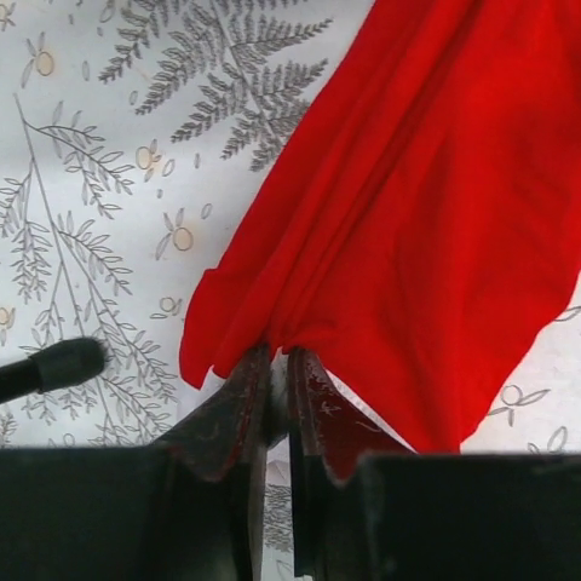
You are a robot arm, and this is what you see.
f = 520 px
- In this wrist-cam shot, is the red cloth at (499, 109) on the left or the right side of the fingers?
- Right for the red cloth at (499, 109).
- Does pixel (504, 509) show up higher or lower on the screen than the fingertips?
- In the photo, pixel (504, 509) appears lower than the fingertips.
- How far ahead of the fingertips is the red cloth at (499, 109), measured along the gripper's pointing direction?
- It's 58 mm.
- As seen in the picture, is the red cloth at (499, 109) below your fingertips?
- No.
